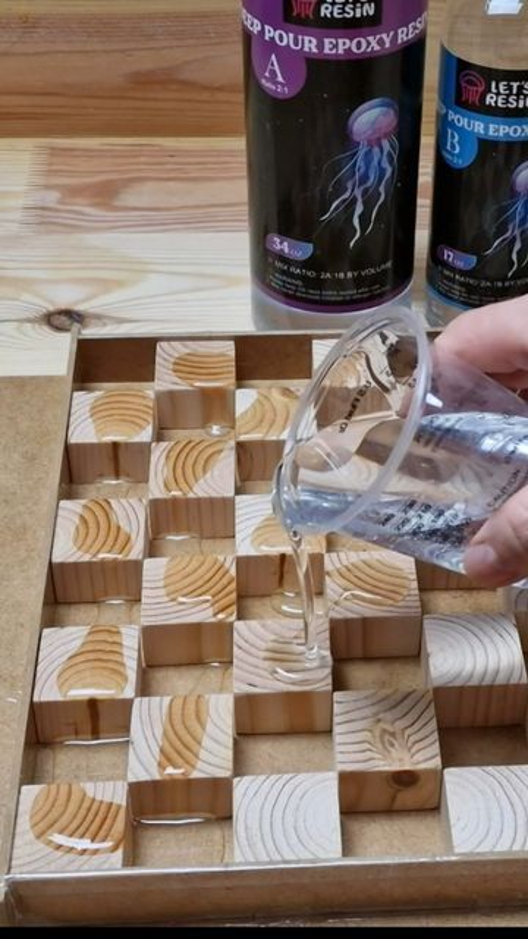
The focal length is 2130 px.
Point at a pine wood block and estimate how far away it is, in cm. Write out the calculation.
Location: (182, 757)
Opposite edges: (173, 817), (189, 696)
Apparent span = √((189 - 173)² + (817 - 696)²) = 122 px
Physical span ≈ 4.8 cm
Distance from the camera = focal length · physical span / apparent span = 2130 · 4.8 / 122 = 83.8 cm
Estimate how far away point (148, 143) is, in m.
1.157
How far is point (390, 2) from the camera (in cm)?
89.8
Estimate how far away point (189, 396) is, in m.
0.983
